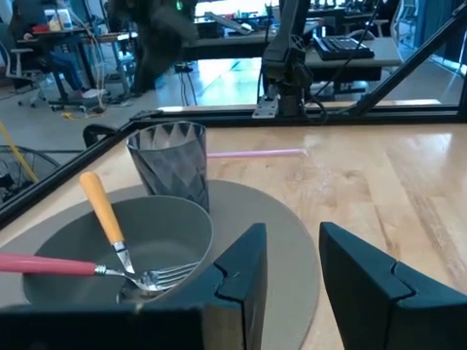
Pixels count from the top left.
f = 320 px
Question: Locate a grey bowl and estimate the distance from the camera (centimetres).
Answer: (176, 233), 36 centimetres

